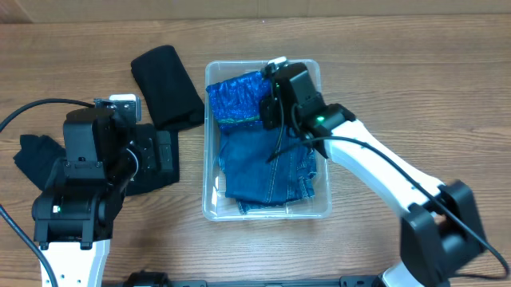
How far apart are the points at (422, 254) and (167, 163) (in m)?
0.396
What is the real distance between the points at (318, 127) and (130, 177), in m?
0.297
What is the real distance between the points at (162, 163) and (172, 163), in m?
0.016
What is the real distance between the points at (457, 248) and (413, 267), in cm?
6.2
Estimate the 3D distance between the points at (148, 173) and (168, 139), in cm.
6.2
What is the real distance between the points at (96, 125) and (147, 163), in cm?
14.8
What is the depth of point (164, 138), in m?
0.592
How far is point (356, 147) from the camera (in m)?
0.537
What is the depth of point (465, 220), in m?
0.441
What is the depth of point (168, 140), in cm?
59.3
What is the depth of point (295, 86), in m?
0.607
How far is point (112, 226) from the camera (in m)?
0.449
